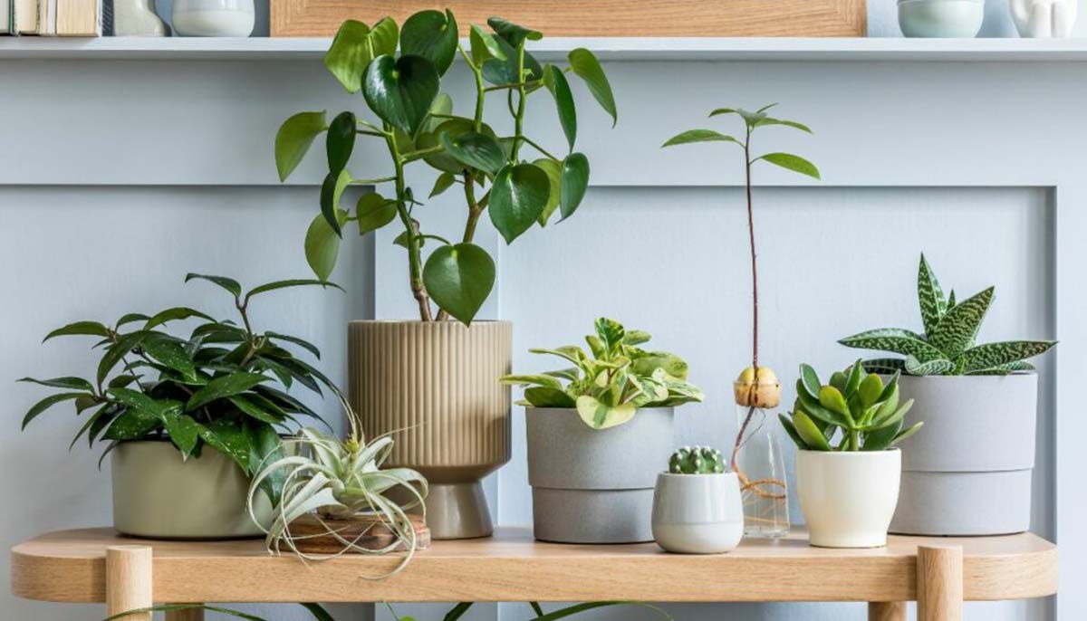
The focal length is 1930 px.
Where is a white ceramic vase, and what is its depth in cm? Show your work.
Location: (848, 495)
Opposite edges: (803, 512), (900, 474)
Apparent size = sqrt((900 - 803)^2 + (512 - 474)^2) = 104 px
Real size: about 8.9 cm
Depth = focal length * real size / apparent size = 1930 * 8.9 / 104 = 165.2 cm
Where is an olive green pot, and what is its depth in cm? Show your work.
Location: (181, 494)
Opposite edges: (113, 478), (271, 515)
Apparent size = sqrt((271 - 113)^2 + (515 - 478)^2) = 162 px
Real size: about 14.1 cm
Depth = focal length * real size / apparent size = 1930 * 14.1 / 162 = 168.0 cm
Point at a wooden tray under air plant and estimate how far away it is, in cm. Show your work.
Location: (351, 532)
Opposite edges: (290, 533), (429, 534)
Apparent size = sqrt((429 - 290)^2 + (534 - 533)^2) = 139 px
Real size: about 11.6 cm
Depth = focal length * real size / apparent size = 1930 * 11.6 / 139 = 161.1 cm
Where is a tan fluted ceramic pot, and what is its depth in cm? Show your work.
Location: (437, 408)
Opposite edges: (407, 321), (483, 534)
Apparent size = sqrt((483 - 407)^2 + (534 - 321)^2) = 226 px
Real size: about 20.0 cm
Depth = focal length * real size / apparent size = 1930 * 20.0 / 226 = 170.8 cm
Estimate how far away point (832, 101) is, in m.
1.899
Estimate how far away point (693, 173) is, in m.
1.896
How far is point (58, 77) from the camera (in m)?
1.882
